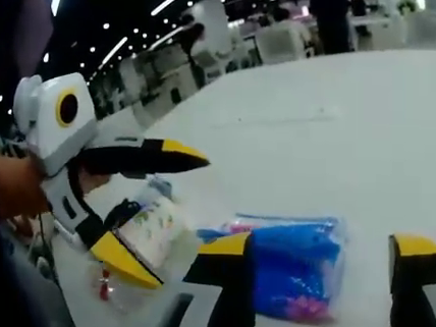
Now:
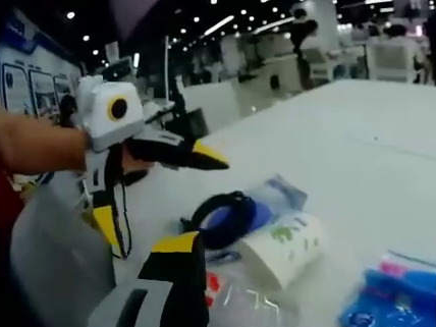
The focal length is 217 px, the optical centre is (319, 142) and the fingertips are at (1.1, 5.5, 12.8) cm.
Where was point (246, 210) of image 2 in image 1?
[132, 212]
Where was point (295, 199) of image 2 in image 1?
[165, 190]
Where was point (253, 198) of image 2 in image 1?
[139, 201]
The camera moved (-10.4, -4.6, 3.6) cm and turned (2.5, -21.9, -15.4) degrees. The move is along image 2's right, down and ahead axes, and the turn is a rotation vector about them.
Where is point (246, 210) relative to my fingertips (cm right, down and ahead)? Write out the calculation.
Match in image 1: (132, 212)
Lens distortion: noticeable, but triangulation still works here
With the camera's turn undone = (132, 212) rotated by (-2.5, 21.9, 15.4) degrees = (234, 174)
Disparity in y = 174 - 210 = -36 px
Pixels from centre = 174 - 142 = 32 px
Depth = (focal length * move down - pixels from centre * move ahead) / disparity = (217 * (-4.6) - 32 * 3.6) / (-36) = (-998.2 - 115.2) / (-36) = -1113.4 / (-36) = 30.9 cm
Right of the camera: about -11.3 cm
Down from the camera: about 10.4 cm
From the fingertips = (right, down, depth) - fingertips = (-11.3, 10.4, 30.9) - (1.1, 5.5, 12.8) = (-12.4, 4.9, 18.1) cm
Would the fingertips close on that exact spot? no
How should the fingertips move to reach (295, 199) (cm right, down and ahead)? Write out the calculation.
Match in image 1: (165, 190)
Lens distortion: too large to triangulate
Depth by eye: about 31.2 cm
Right of the camera: about -3.5 cm
Down from the camera: about 8.4 cm
From the fingertips = (right, down, depth) - fingertips = (-3.5, 8.4, 31.2) - (1.1, 5.5, 12.8) = (-4.6, 2.9, 18.4) cm
Would the fingertips close on that exact spot? no
